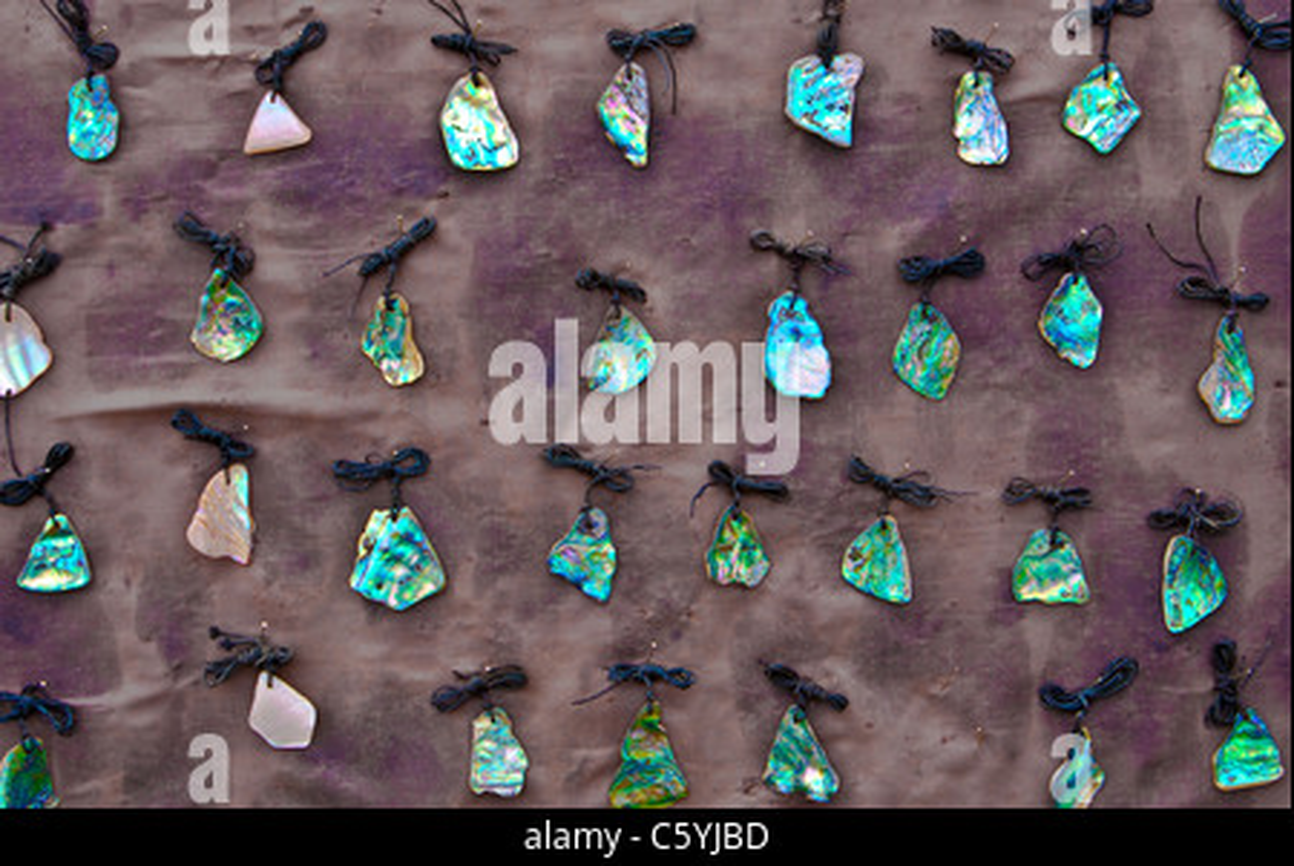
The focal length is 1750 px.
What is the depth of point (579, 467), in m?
0.718
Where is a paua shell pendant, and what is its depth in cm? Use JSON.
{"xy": [1229, 375], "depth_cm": 71.9}
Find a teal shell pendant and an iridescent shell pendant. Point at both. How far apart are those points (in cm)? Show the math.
Teal shell pendant: at (398, 562), depth ≈ 71.6 cm
Iridescent shell pendant: at (648, 766), depth ≈ 72.2 cm
Offset across the image ≈ 13.3 cm
Depth offset = 72.2 - 71.6 = 0.6 cm
Distance = sqrt(offset across the image^2 + depth offset^2) = sqrt(13.3^2 + 0.6^2) = 13.3 cm
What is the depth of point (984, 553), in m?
0.726
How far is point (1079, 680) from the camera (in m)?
0.727
